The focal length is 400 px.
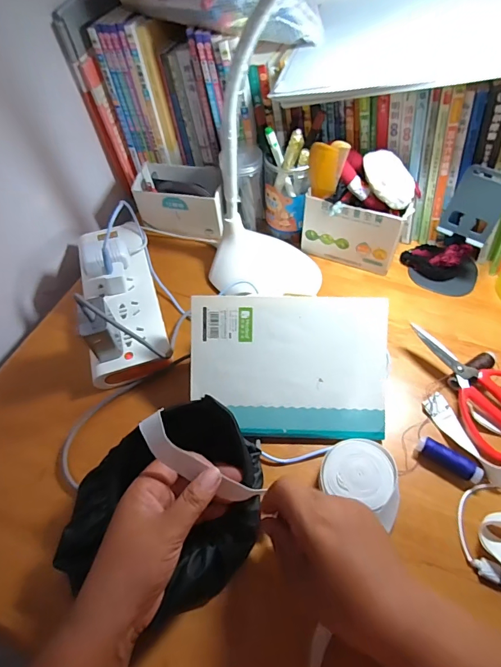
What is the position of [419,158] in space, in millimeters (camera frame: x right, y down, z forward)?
(199, -207, 466)

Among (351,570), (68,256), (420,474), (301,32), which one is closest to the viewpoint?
(351,570)

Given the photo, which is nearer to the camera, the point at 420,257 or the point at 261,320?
the point at 261,320

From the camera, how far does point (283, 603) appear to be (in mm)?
332

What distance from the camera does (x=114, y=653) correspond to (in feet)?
0.849

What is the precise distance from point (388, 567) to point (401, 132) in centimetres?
44.3

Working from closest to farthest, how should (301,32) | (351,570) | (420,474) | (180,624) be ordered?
(351,570) < (180,624) < (420,474) < (301,32)

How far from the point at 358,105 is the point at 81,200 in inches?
15.68

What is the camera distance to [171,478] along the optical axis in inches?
12.79

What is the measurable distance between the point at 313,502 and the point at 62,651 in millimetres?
185

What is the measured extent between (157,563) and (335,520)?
0.125 m

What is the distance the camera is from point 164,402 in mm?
441

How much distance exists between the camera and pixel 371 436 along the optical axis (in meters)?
0.398

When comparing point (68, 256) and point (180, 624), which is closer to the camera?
point (180, 624)

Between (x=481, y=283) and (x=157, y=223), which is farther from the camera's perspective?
(x=157, y=223)

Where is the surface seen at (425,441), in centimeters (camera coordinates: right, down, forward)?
(17.1, 10.5, 39.1)

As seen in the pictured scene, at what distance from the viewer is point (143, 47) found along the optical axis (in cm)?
46.8

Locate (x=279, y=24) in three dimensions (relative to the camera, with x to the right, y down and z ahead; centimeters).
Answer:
(3.1, -33.3, 42.1)

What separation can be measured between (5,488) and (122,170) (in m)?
0.455

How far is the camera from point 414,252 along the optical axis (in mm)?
539

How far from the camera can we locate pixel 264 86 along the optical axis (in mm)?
473

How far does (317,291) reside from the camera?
0.515 metres

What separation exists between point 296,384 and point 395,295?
0.683ft
